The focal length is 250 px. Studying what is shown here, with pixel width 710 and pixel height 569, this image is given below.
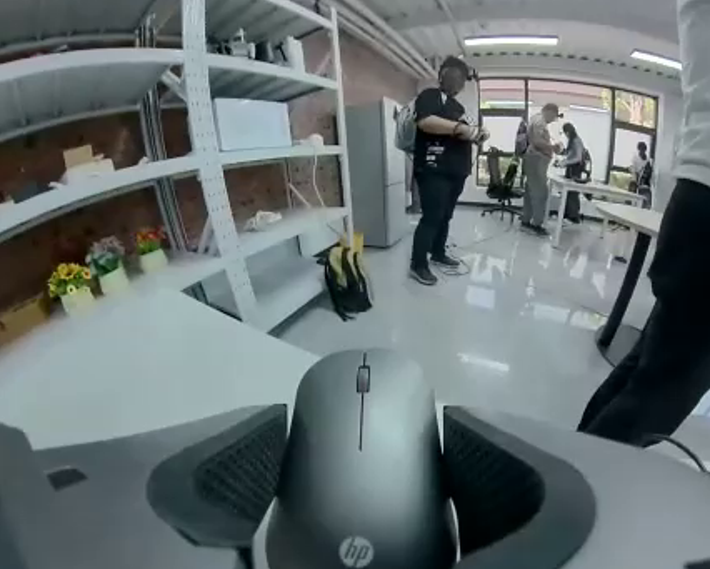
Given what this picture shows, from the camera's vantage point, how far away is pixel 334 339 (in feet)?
4.913

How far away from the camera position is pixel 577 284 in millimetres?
1752

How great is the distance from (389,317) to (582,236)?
3.323 meters

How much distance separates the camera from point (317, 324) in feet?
5.357

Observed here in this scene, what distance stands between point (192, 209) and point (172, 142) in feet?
1.401

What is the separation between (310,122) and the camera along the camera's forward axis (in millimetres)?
2112

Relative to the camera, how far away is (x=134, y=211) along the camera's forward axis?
112.8 centimetres

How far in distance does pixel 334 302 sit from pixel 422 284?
2.454 ft

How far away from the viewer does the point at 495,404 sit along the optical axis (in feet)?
3.247

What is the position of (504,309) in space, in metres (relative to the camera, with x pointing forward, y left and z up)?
(1.588, -1.029, -0.177)

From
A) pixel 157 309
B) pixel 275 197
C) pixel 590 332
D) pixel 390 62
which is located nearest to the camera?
pixel 157 309

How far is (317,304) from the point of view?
6.081 feet

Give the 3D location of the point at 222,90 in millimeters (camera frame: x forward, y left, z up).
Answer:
(1133, 758, 1084)

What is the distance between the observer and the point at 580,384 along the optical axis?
0.964 m

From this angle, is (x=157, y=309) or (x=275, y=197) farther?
(x=275, y=197)

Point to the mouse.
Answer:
(357, 464)

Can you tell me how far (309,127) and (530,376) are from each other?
8.373 feet

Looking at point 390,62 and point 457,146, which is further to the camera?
point 390,62
